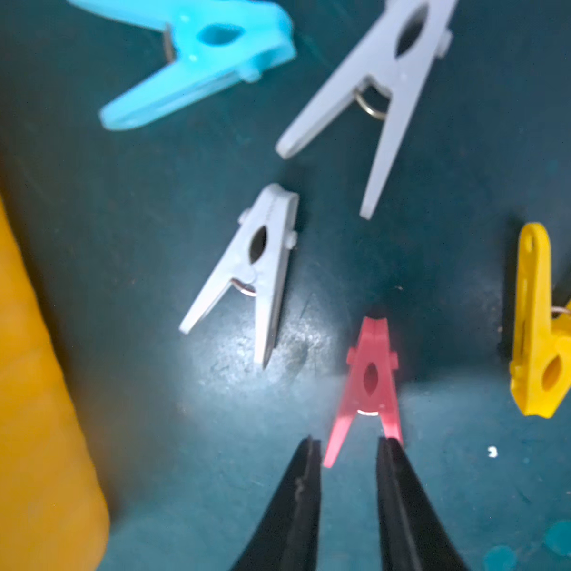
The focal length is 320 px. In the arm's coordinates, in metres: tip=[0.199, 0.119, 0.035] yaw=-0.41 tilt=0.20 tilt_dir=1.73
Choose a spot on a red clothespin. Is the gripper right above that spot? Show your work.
Red clothespin: pixel (369, 381)
Going straight down, the gripper lands at: (354, 415)
Gap right in the picture: about 0.005 m
Gap up in the picture: about 0.014 m
Picture right, in the arm's axes = (cos(yaw), sin(yaw)) = (cos(-0.41), sin(-0.41)) = (0.917, -0.399)
Picture up, in the arm's axes = (-sin(yaw), cos(yaw)) = (0.399, 0.917)
Move = gap right * picture right + gap up * picture up = 0.005 * (0.917, -0.399) + 0.014 * (0.399, 0.917) = (0.010, 0.011) m
Target = tip + move = (0.199, 0.119) + (0.010, 0.011) = (0.209, 0.130) m
Distance to move = sqrt(0.010^2 + 0.011^2) = 0.015 m
Lined up (within 0.02 m)? 0.015 < 0.02, so yes
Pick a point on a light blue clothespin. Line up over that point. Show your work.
Light blue clothespin: pixel (211, 54)
Going straight down, the gripper lands at: (354, 415)
Gap right in the picture: about -0.043 m
Gap up in the picture: about 0.107 m
Picture right, in the arm's axes = (cos(yaw), sin(yaw)) = (cos(-0.41), sin(-0.41)) = (0.917, -0.399)
Picture up, in the arm's axes = (-sin(yaw), cos(yaw)) = (0.399, 0.917)
Move = gap right * picture right + gap up * picture up = -0.043 * (0.917, -0.399) + 0.107 * (0.399, 0.917) = (0.003, 0.115) m
Target = tip + move = (0.199, 0.119) + (0.003, 0.115) = (0.202, 0.234) m
Distance to move = sqrt(0.003^2 + 0.115^2) = 0.115 m
Lined up before moving (within 0.02 m)? 0.115 >= 0.02, so no
